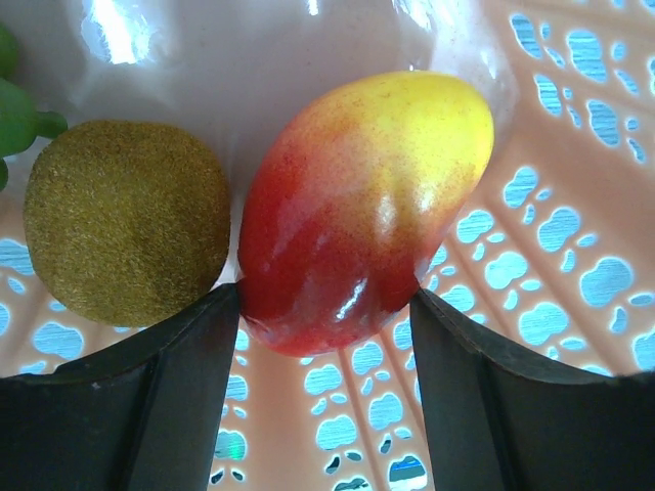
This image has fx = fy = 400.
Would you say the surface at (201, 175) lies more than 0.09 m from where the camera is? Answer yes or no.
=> yes
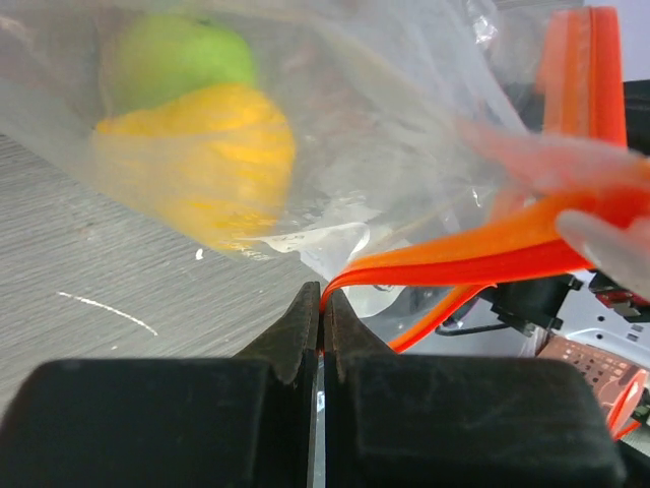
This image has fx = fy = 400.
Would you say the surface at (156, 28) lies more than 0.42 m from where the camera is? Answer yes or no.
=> no
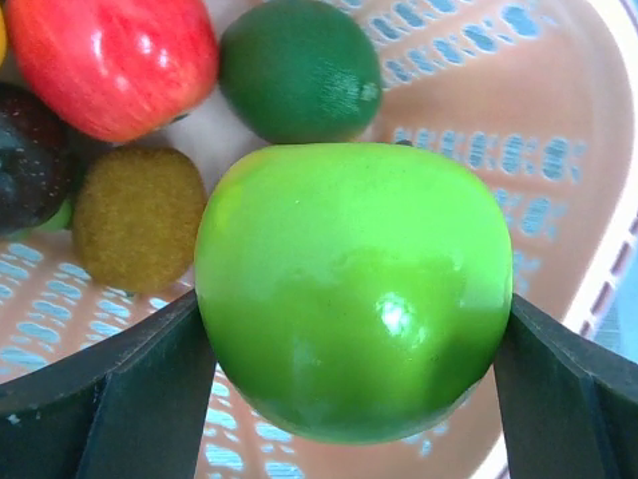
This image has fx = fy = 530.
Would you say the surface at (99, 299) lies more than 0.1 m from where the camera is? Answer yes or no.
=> yes
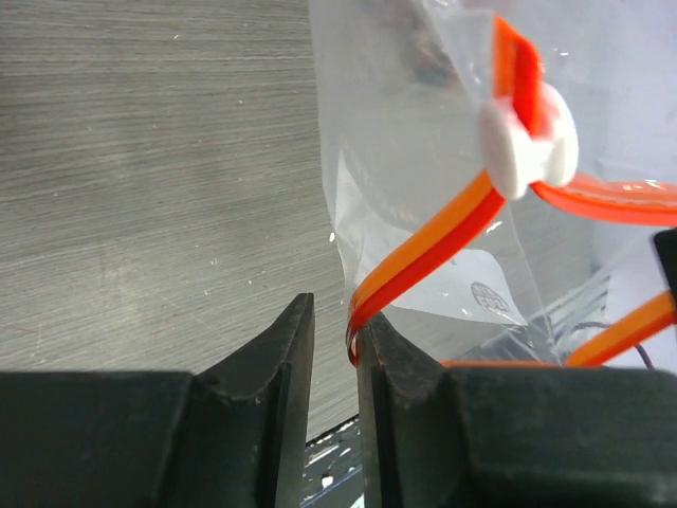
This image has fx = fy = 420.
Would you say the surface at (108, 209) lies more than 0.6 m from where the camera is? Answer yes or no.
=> no
